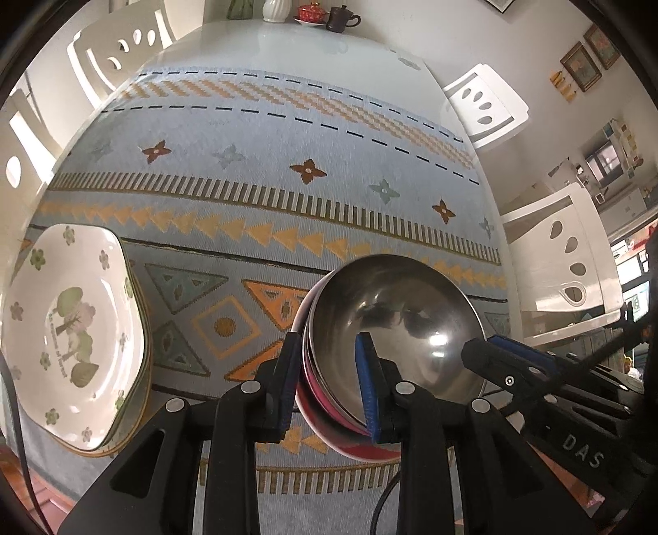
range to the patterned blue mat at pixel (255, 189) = 25.4 centimetres
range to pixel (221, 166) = 25.3 centimetres
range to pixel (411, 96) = 45.7 centimetres
